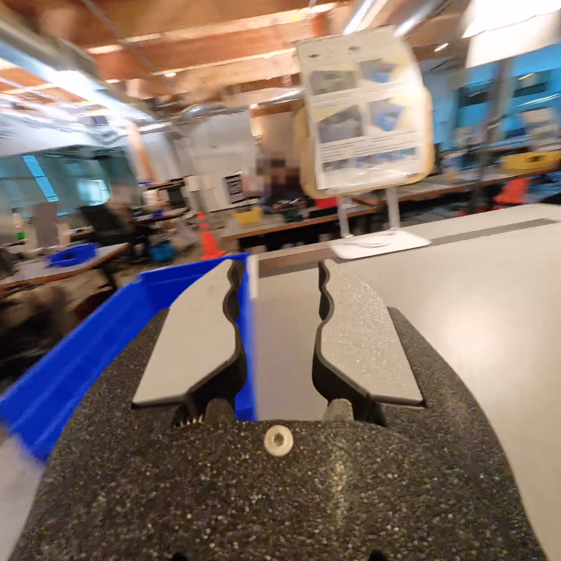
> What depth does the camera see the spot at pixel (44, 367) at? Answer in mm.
Around 238 millimetres.
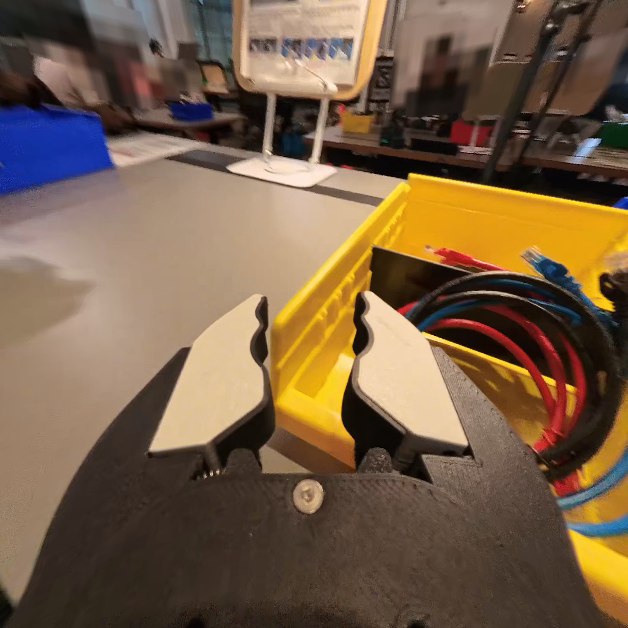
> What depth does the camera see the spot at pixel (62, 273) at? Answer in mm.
Around 323 millimetres.
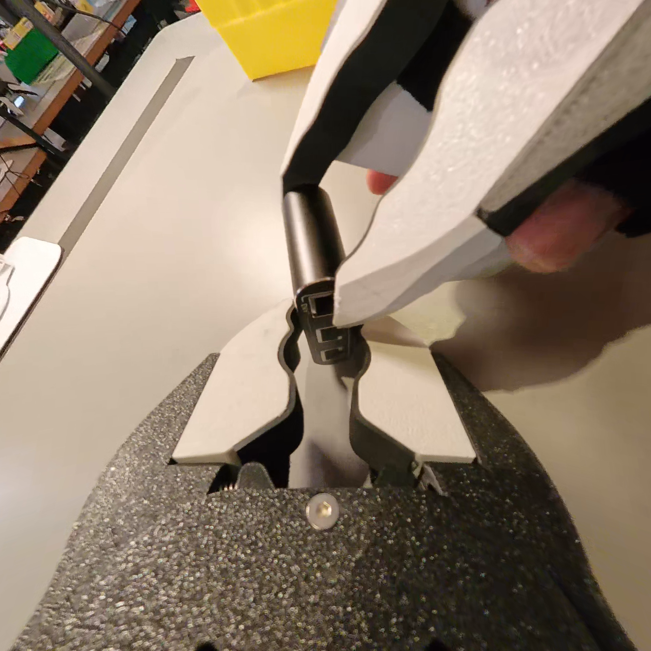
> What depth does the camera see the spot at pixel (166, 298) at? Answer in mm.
Around 237 millimetres.
